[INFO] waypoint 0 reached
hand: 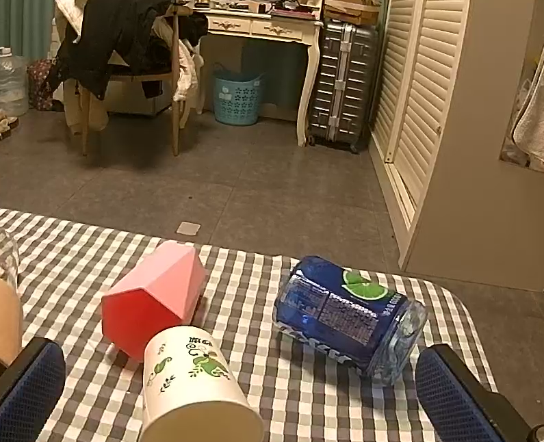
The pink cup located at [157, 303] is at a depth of 27.3 centimeters.
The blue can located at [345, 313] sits 29.7 centimeters from the camera.
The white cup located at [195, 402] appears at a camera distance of 19.6 centimeters.
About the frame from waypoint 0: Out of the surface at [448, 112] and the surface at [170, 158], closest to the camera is the surface at [448, 112].
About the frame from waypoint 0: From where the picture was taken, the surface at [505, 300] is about 129.0 centimeters away.
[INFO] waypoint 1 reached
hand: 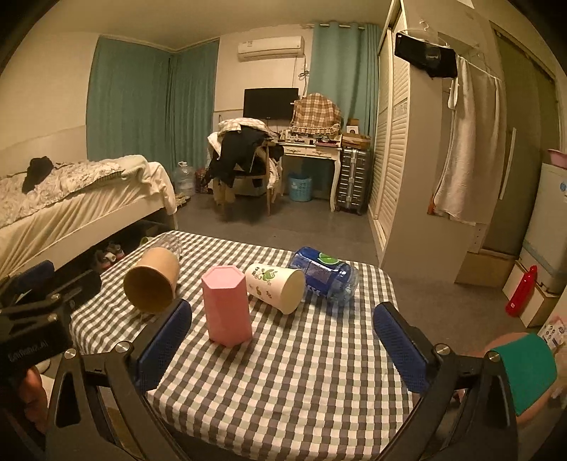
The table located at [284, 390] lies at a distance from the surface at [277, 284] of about 14.4 centimeters.
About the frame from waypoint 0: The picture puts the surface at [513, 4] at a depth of 92.6 centimeters.
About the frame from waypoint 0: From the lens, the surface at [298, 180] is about 193.4 centimeters away.
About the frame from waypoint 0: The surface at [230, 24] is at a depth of 209.7 centimeters.
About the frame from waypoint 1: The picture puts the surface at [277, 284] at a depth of 29.9 centimeters.
